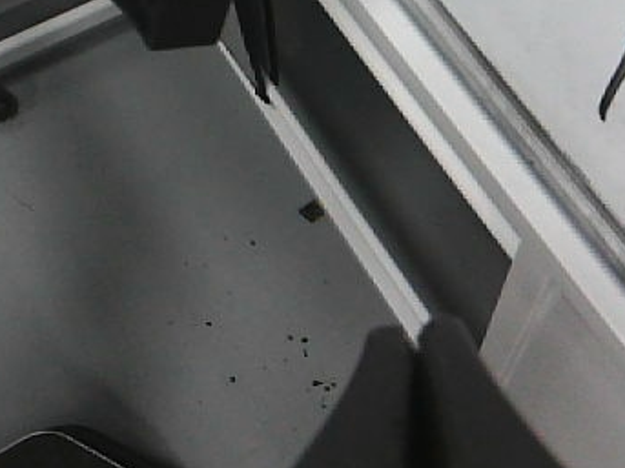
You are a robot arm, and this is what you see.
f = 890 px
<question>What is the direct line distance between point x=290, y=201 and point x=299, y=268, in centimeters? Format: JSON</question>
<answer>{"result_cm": 10.0}</answer>
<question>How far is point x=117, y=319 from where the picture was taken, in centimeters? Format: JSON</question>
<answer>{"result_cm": 118.7}</answer>
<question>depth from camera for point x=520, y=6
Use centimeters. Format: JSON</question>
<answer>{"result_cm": 26.5}</answer>
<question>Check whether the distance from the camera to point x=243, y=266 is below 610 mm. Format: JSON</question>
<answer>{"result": false}</answer>
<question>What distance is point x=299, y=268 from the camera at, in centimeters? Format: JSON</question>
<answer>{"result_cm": 120.4}</answer>
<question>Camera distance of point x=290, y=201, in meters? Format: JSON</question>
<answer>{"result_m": 1.244}</answer>
